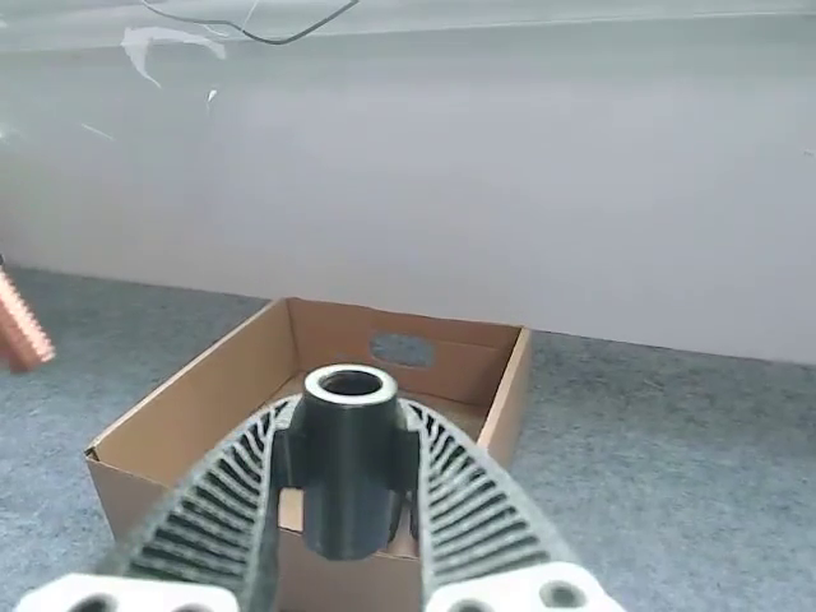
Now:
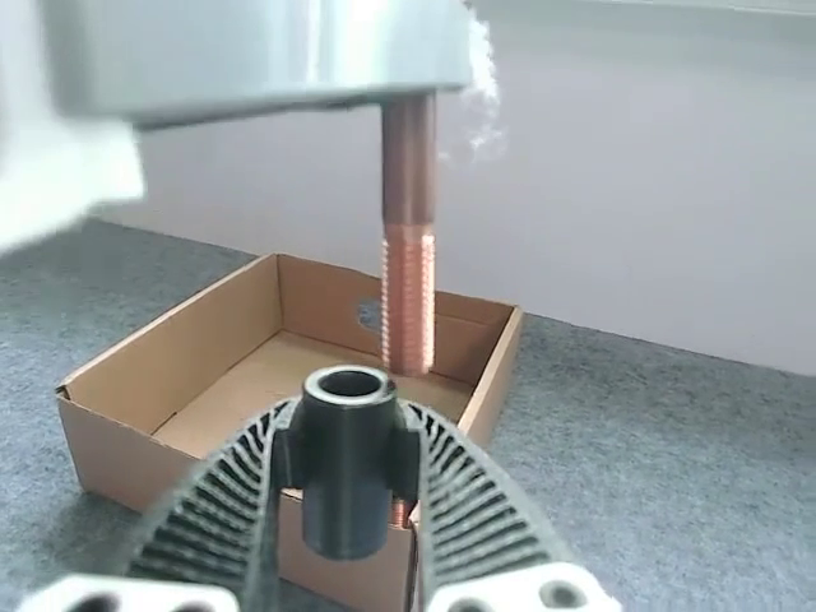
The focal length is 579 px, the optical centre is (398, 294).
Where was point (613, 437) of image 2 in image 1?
[636, 449]
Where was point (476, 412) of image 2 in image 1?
[492, 432]
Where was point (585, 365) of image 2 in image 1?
[602, 377]
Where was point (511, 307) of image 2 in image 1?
[519, 328]
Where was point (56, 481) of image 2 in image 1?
[93, 540]
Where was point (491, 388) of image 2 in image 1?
[505, 407]
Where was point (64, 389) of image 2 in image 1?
[92, 451]
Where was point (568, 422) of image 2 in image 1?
[588, 437]
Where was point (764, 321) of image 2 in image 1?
[777, 317]
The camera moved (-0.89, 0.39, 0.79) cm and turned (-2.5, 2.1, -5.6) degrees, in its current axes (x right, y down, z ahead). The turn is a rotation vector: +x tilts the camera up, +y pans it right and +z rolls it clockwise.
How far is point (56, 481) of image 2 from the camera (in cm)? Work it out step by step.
Match in image 1: (93, 540)
Lens distortion: small
With the camera's turn undone = (93, 540) rotated by (2.5, -2.1, 5.6) degrees = (49, 484)
Disparity in x = 49 - 56 = -7 px, too small to triangulate
Estimated depth: about 30.8 cm
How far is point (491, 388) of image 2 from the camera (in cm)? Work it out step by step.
Match in image 1: (505, 407)
Lens distortion: small
With the camera's turn undone = (505, 407) rotated by (2.5, -2.1, 5.6) degrees = (472, 389)
Disparity in x = 472 - 491 = -19 px
Pixels from centre = 472 - 398 = 74 px
Depth = (focal length * move right - pixels from centre * move ahead) / disparity = (579 * (-0.89) - 74 * 0.79) / (-19) = (-515.31 - 58.46) / (-19) = -573.77 / (-19) = 30.2 cm
